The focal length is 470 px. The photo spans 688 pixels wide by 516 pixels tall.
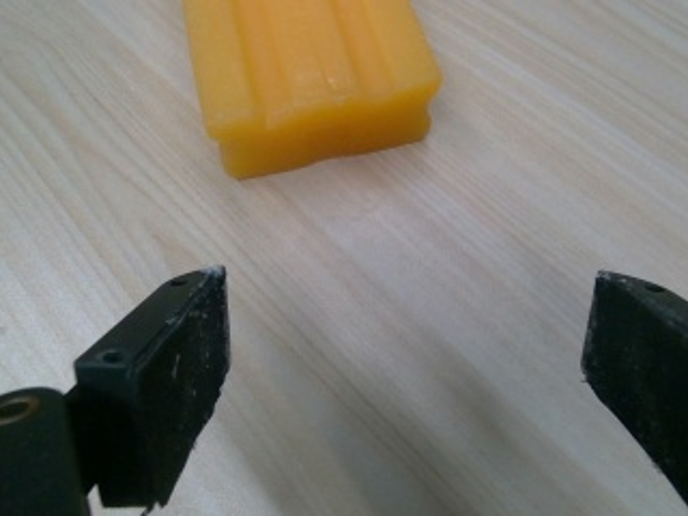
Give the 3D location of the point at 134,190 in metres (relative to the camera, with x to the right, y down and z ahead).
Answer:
(-0.070, -0.023, 0.158)

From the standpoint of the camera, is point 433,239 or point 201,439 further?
point 433,239

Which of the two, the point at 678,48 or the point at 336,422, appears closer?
the point at 336,422

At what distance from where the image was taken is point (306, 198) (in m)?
0.156

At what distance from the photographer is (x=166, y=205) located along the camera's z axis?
0.510ft

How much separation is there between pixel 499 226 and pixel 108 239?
12.6 centimetres

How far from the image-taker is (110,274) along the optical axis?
14.7cm

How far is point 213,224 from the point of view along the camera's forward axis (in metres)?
0.153

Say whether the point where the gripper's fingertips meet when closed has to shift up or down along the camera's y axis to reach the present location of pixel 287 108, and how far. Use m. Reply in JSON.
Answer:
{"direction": "up", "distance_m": 0.049}

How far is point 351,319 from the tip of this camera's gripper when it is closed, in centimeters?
3.3

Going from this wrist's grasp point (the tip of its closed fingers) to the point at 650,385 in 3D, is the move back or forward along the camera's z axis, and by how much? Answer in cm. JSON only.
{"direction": "back", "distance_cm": 3.8}

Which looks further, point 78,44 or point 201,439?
point 78,44

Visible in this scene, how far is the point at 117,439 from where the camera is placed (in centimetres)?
6.4

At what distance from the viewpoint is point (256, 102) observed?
5.30 inches

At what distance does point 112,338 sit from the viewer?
0.068m

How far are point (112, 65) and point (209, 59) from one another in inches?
2.48

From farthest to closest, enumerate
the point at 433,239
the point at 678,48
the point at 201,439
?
the point at 678,48, the point at 433,239, the point at 201,439

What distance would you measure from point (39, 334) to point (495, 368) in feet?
0.442

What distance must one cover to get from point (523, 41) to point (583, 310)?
0.106 metres

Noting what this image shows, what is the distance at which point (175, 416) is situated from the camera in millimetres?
72

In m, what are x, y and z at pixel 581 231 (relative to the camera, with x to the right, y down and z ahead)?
(0.078, -0.009, 0.150)

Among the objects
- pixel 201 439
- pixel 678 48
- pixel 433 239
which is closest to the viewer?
pixel 201 439

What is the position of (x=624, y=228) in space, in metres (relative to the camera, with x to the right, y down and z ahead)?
(0.092, -0.010, 0.150)

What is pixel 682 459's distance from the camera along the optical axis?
68mm

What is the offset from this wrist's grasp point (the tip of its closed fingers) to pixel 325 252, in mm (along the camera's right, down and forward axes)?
(-18, -8, 36)

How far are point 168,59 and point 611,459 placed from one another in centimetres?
19.9

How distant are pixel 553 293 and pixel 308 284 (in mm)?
76
